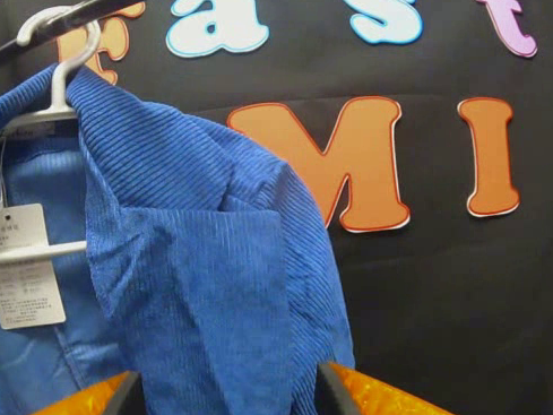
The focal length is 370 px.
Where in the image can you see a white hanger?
(59, 86)

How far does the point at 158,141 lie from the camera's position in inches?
8.44

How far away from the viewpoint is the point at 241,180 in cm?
24.5

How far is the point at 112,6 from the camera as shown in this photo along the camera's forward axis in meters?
0.187

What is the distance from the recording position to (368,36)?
75.9 cm

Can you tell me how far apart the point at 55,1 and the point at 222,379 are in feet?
3.808

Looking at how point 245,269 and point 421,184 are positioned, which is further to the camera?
point 421,184

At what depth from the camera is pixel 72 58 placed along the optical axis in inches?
8.03

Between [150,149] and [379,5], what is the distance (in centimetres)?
84.7

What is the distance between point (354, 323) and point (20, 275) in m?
0.740

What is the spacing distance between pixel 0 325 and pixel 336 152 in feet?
2.279

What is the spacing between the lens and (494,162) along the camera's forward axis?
0.782m

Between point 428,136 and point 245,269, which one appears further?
point 428,136

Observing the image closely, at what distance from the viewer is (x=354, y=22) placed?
759 mm

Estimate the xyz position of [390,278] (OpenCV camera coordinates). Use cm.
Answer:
(26.6, 18.0, 78.6)

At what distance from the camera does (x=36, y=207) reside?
0.200m

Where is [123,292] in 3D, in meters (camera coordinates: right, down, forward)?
(-0.090, 0.058, 0.195)
